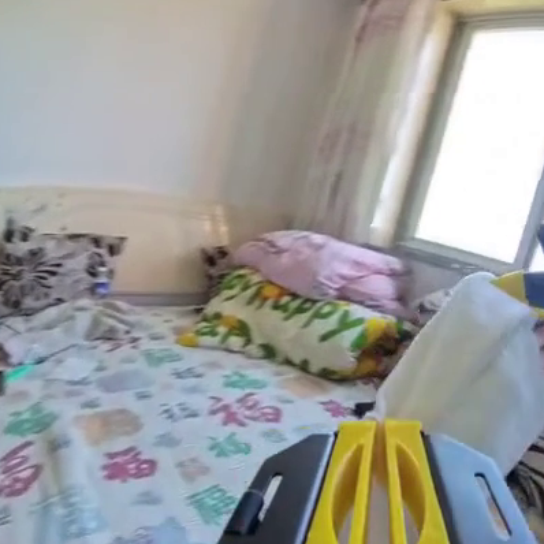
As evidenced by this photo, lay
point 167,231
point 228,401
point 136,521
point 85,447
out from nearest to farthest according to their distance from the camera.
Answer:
1. point 136,521
2. point 85,447
3. point 228,401
4. point 167,231

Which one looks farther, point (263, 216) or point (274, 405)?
point (263, 216)

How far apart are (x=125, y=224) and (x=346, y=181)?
1.462m

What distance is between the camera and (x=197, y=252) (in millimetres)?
2826

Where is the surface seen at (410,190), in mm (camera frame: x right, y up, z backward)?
(904, 596, -2576)

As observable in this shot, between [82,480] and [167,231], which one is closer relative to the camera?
[82,480]

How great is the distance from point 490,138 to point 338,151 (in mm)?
1018

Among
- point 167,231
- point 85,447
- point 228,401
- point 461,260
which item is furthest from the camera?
point 167,231

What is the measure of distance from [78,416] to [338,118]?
248.3 centimetres

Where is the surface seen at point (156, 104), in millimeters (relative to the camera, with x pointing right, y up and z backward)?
(-807, 1152, -2586)

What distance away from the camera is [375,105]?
98.77 inches

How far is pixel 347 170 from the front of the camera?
264.0cm

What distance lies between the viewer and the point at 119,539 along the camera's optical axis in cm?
66.5

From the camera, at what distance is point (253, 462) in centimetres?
98.7

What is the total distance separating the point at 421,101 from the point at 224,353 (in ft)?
6.781

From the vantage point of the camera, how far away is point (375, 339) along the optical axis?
1749mm

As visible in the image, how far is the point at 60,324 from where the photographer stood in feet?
5.891

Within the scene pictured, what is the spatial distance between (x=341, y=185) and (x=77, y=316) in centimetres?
179.7

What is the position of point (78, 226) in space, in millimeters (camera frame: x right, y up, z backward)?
(-1218, 355, -2406)

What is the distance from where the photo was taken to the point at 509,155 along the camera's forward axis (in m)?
2.073

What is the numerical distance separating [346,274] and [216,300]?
79.4 cm

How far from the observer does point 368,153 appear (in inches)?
98.76

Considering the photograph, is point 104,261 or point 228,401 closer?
point 228,401
